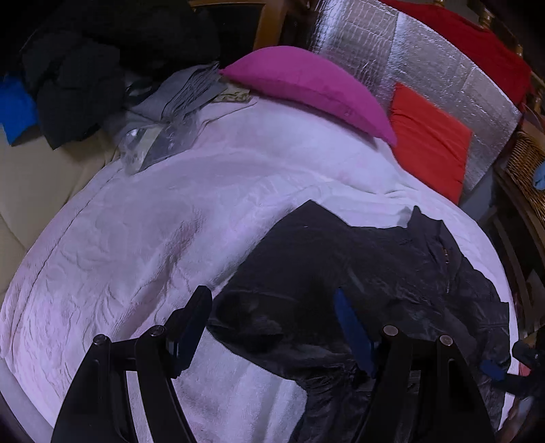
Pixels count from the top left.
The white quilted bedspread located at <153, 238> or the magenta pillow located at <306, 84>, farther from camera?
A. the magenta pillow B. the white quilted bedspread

A

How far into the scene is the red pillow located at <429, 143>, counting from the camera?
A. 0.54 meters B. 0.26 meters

A

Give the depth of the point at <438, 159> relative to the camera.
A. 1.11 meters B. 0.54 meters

B

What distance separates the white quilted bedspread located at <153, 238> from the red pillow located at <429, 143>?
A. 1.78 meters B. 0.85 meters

B

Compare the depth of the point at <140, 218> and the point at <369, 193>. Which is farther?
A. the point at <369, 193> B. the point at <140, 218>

A

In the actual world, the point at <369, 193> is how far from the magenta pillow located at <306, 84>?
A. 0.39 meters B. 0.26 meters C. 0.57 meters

B

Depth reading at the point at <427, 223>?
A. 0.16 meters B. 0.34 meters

B

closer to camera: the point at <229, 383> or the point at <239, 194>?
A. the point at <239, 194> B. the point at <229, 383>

B

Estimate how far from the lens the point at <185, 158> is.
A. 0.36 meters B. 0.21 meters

A

